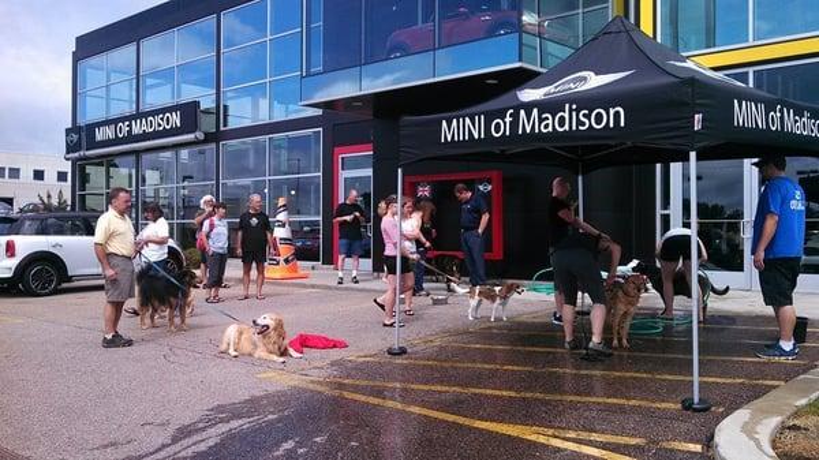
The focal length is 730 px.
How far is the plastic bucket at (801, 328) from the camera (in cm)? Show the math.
Edges: (802, 316), (799, 343)
Actual span ~ 28.0 cm
Apparent span = sqrt((802 - 799)**2 + (343 - 316)**2) = 27 px
Distance from the camera = focal length * actual span / apparent span = 730 * 28.0 / 27 = 757.0 cm
